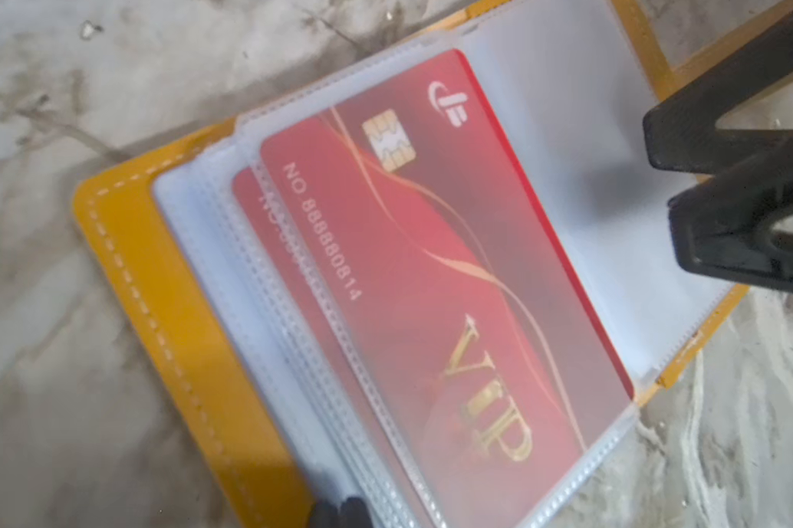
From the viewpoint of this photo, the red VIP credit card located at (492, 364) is 10.6 centimeters away.
